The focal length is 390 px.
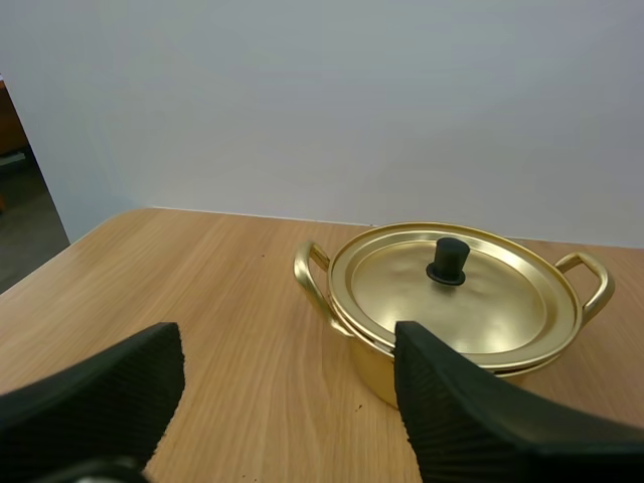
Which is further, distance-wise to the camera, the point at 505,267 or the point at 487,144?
the point at 487,144

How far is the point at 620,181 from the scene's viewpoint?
0.432 meters

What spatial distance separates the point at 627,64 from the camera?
0.379 meters

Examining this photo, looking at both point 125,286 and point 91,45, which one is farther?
point 91,45

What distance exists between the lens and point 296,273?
0.255 m

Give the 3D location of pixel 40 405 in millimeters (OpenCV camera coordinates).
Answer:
(-50, 28, 67)

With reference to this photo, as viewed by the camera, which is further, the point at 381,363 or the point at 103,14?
the point at 103,14

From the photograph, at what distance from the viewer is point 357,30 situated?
1.294 ft

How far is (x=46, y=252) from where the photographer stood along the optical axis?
1.805 meters

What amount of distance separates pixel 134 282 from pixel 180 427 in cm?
18.3

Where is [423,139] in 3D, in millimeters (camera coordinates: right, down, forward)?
(106, -114, 440)

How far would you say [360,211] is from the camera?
1.620 feet

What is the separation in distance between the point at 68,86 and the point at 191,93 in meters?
0.155

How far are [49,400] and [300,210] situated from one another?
1.449 feet

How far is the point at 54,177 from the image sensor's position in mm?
538

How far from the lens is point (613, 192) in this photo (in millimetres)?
440

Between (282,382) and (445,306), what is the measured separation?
0.127m

